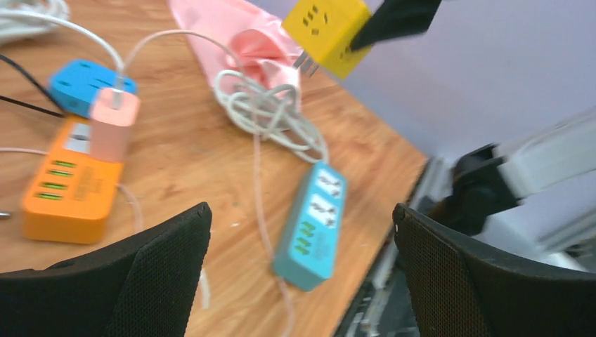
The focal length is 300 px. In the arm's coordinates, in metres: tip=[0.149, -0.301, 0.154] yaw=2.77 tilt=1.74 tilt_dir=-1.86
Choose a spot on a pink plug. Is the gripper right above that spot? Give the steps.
Pink plug: pixel (112, 121)
Spot straight below the gripper: (215, 326)
Gap right in the picture ≈ -0.123 m
Gap up in the picture ≈ 0.087 m
Picture right, in the arm's axes = (cos(yaw), sin(yaw)) = (cos(2.77), sin(2.77)) = (-0.932, 0.363)
Picture up, in the arm's axes = (-sin(yaw), cos(yaw)) = (-0.363, -0.932)
Move = gap right × picture right + gap up × picture up = -0.123 × (-0.932, 0.363) + 0.087 × (-0.363, -0.932) = (0.083, -0.126) m
Goal = tip + move = (0.149, -0.301) + (0.083, -0.126) = (0.232, -0.427) m
Length of the move = √(0.083² + (-0.126)²) = 0.151 m
Lined up (within 0.02 m)? 0.151 ≥ 0.02, so no
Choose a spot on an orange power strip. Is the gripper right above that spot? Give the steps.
Orange power strip: pixel (71, 191)
Spot straight below the gripper: (215, 326)
Gap right in the picture ≈ -0.128 m
Gap up in the picture ≈ 0.049 m
Picture right, in the arm's axes = (cos(yaw), sin(yaw)) = (cos(2.77), sin(2.77)) = (-0.932, 0.363)
Picture up, in the arm's axes = (-sin(yaw), cos(yaw)) = (-0.363, -0.932)
Move = gap right × picture right + gap up × picture up = -0.128 × (-0.932, 0.363) + 0.049 × (-0.363, -0.932) = (0.102, -0.092) m
Goal = tip + move = (0.149, -0.301) + (0.102, -0.092) = (0.251, -0.393) m
Length of the move = √(0.102² + (-0.092)²) = 0.137 m
Lined up (within 0.02 m)? 0.137 ≥ 0.02, so no
